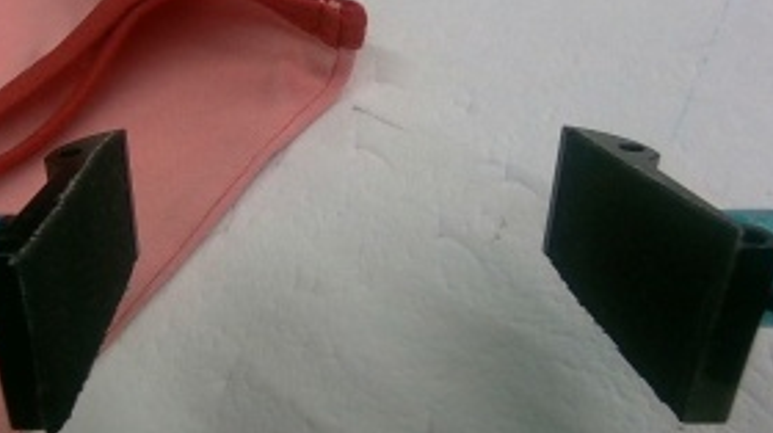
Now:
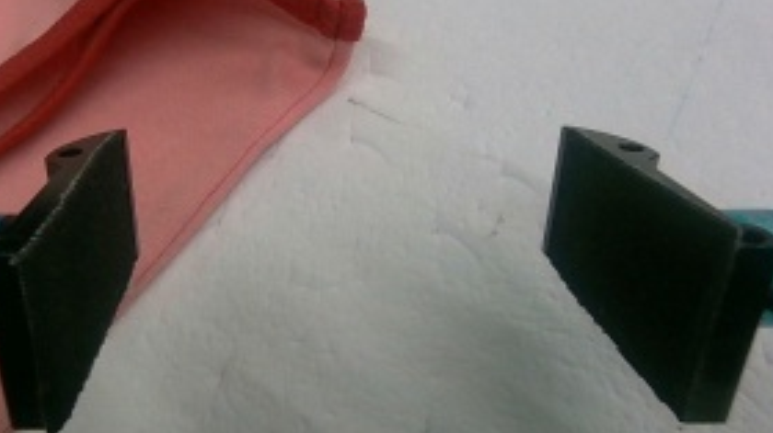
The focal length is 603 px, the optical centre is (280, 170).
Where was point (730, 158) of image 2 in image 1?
[735, 159]
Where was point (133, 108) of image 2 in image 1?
[143, 119]
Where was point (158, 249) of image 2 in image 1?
[167, 256]
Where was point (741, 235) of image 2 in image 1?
on the gripper
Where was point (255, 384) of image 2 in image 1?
[260, 387]
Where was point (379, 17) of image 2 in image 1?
[384, 26]
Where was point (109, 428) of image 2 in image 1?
[118, 431]
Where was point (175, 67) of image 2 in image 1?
[183, 77]
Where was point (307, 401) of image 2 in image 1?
[312, 403]
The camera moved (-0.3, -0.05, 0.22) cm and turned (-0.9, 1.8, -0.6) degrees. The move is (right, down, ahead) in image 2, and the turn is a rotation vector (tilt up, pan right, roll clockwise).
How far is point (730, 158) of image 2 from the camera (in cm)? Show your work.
In image 1: (735, 159)
Lens distortion: small
Without the rotation = (735, 159) rotated by (0.9, -1.8, 0.6) degrees = (706, 154)
Parallax in x = 706 - 730 = -24 px
Pixels from centre = 706 - 280 = 426 px
Depth = (focal length * move right - pixels from centre * move ahead) / parallax = (603 * (-0.3) - 426 * 0.22) / (-24) = (-180.9 - 93.72) / (-24) = -274.62 / (-24) = 11.4 cm
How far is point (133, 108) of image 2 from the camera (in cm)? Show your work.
In image 1: (143, 119)
Lens distortion: small
Without the rotation = (143, 119) rotated by (0.9, -1.8, 0.6) degrees = (123, 107)
Parallax in x = 123 - 133 = -10 px
Pixels from centre = 123 - 280 = -157 px
Depth = (focal length * move right - pixels from centre * move ahead) / parallax = (603 * (-0.3) - (-157) * 0.22) / (-10) = (-180.9 - (-34.54)) / (-10) = -146.36 / (-10) = 14.6 cm
